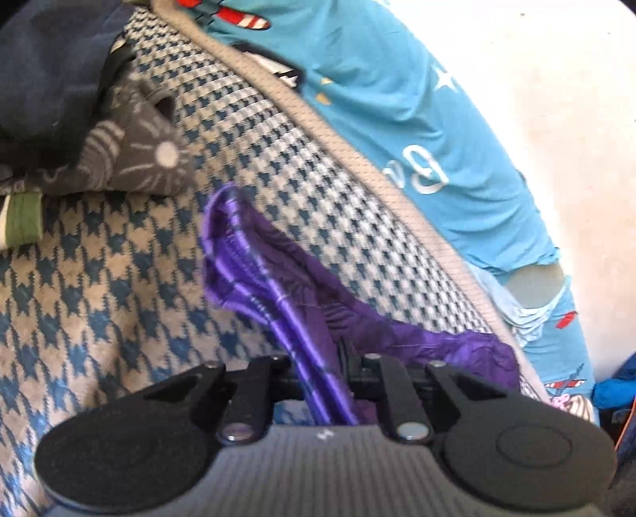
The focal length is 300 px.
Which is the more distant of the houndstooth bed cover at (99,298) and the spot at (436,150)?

The spot at (436,150).

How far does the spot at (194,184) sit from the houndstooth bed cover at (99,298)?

Approx. 10.2 cm.

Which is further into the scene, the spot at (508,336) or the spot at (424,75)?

The spot at (508,336).

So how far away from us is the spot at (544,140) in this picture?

Approx. 35.4 cm.

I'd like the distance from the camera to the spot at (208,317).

Approx. 16.2 cm.

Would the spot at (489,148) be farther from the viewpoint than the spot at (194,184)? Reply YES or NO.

YES.

